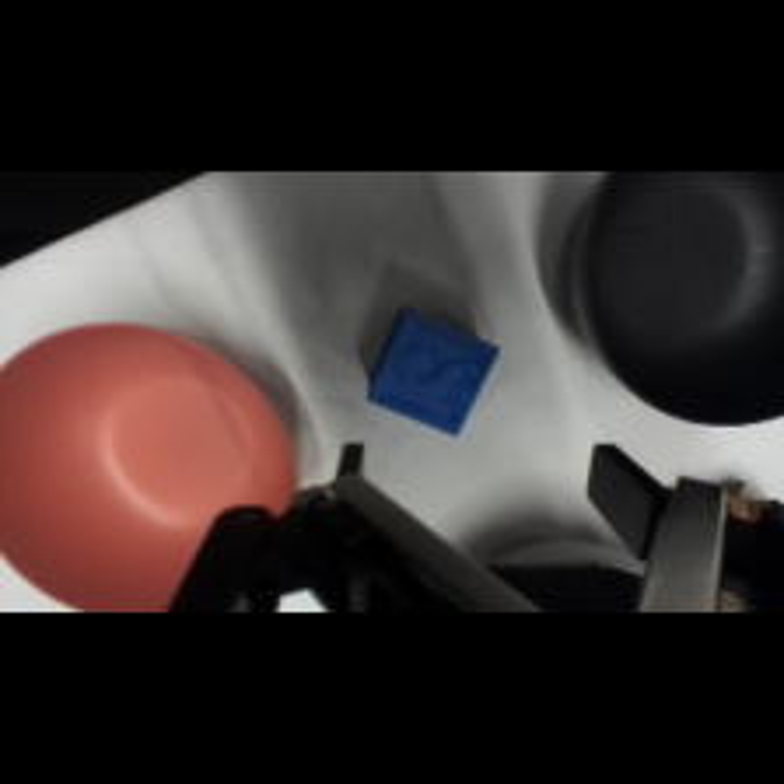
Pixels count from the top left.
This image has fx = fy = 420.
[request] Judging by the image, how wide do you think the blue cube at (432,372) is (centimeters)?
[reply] approximately 5.7 centimeters
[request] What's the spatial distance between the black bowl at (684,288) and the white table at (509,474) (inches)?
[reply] approximately 6.3 inches
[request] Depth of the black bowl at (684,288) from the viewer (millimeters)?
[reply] approximately 266 millimeters
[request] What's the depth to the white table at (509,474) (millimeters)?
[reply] approximately 290 millimeters
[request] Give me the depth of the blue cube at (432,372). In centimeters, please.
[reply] approximately 22.7 centimeters
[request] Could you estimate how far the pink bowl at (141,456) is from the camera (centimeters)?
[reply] approximately 27.7 centimeters
